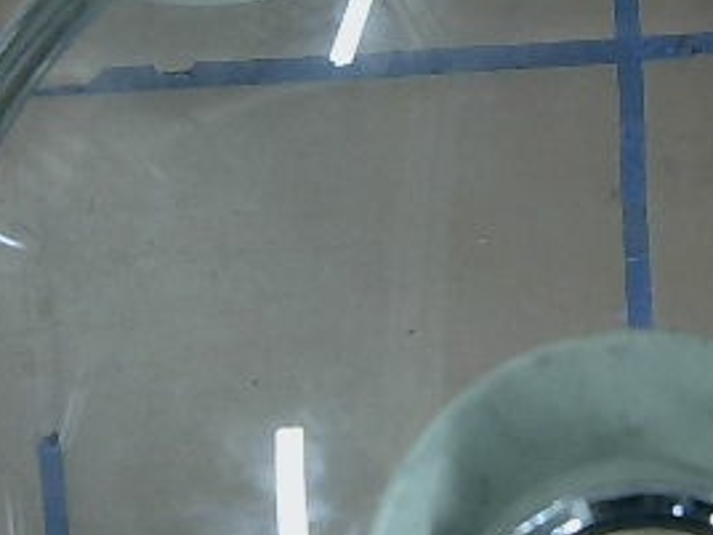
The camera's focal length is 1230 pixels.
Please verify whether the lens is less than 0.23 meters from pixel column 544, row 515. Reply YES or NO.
YES.
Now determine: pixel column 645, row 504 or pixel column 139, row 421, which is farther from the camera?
pixel column 139, row 421
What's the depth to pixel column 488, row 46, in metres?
0.483
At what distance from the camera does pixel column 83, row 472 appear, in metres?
0.500
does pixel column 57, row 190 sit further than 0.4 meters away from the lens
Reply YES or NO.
YES.
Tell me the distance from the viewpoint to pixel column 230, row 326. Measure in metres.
0.488
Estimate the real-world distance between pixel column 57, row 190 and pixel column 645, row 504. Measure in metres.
0.377
